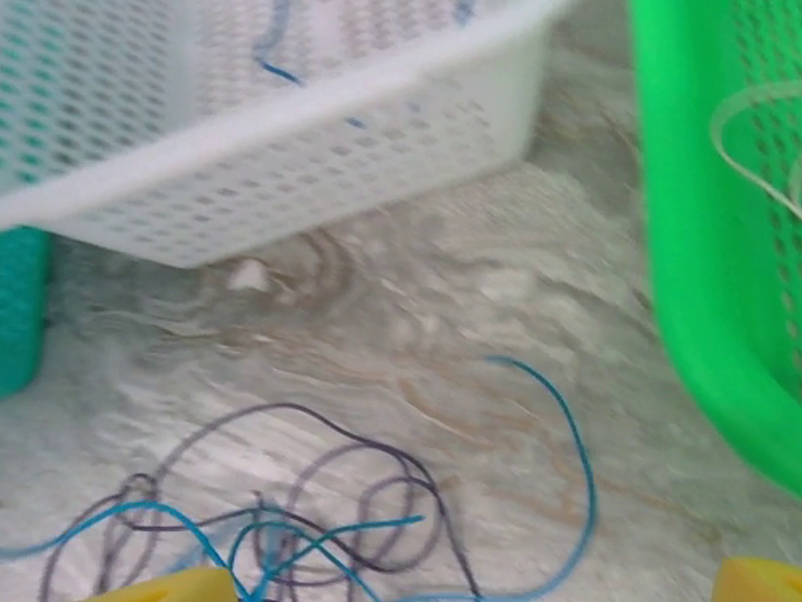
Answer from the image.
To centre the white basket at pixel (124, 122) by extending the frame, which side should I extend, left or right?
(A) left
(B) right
A
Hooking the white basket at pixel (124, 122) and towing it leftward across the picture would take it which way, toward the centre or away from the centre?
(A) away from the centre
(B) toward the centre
A
